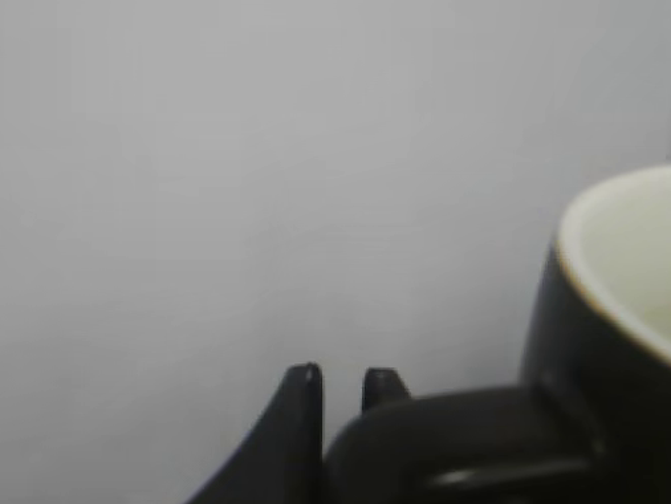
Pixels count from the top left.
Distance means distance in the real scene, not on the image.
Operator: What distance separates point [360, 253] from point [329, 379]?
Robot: Close to 8.8 centimeters.
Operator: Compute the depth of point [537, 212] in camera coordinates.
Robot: The depth is 38.9 centimeters.
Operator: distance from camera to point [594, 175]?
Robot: Estimated at 38.2 centimeters.
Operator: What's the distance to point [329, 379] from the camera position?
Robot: Estimated at 42.1 centimeters.
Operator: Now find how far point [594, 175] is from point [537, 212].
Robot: roughly 3.8 centimeters
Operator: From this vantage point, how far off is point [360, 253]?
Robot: Point [360, 253] sits about 39.3 centimeters away.
